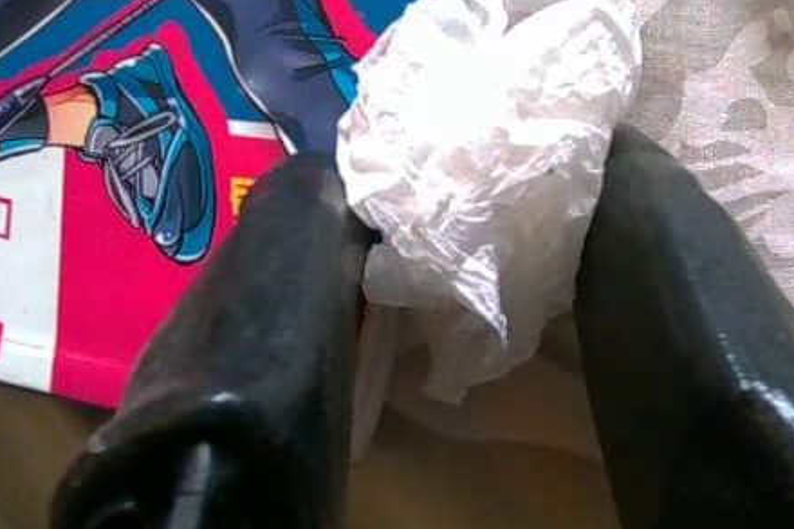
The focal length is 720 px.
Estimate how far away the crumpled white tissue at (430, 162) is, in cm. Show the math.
True size ~ 3.0 cm
Opposite edges: (340, 136), (592, 211)
Size in the image = sqrt((592 - 340)**2 + (211 - 136)**2) = 263 px
Depth = focal length * true size / size in the image = 720 * 3.0 / 263 = 8.2 cm
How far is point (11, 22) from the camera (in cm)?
13.3
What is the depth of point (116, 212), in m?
0.12
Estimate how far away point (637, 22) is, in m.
0.10
